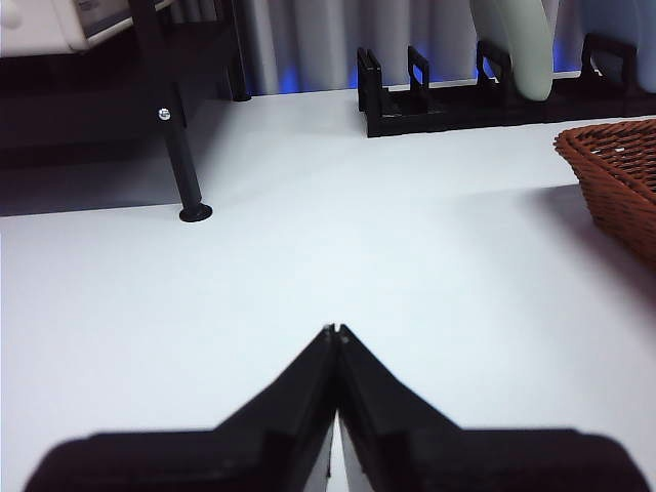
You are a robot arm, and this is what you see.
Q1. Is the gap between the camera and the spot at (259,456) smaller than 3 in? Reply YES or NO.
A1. YES.

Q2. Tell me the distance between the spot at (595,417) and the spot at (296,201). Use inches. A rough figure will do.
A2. 11 in.

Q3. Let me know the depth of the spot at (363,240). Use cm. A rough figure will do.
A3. 37 cm.

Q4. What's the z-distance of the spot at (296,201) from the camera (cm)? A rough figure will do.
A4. 43 cm.

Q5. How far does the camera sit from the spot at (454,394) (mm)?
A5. 241 mm.

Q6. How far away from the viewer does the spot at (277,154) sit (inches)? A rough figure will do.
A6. 21 in.

